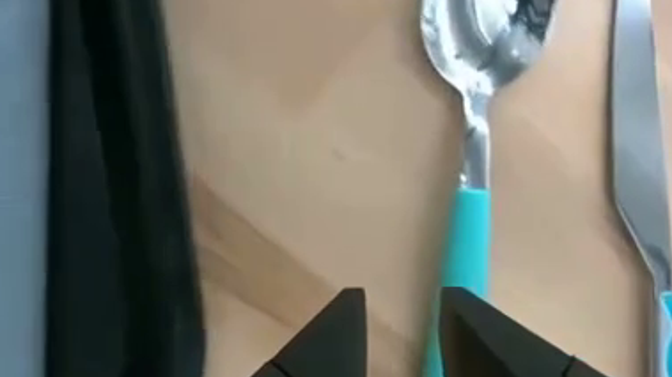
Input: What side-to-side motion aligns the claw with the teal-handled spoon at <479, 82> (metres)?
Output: About 0.025 metres to the right, I think.
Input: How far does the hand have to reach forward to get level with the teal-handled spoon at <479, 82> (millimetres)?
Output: The teal-handled spoon at <479, 82> is 81 millimetres ahead.
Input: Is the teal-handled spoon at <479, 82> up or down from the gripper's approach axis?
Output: Move the gripper up.
